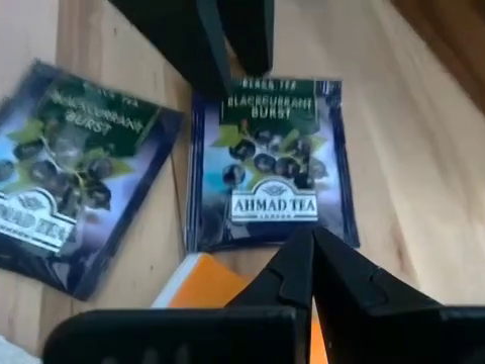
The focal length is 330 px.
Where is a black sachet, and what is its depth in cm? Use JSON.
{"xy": [271, 180], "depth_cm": 12.9}
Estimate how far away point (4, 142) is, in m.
0.119
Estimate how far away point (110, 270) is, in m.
0.111
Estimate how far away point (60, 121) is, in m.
0.125
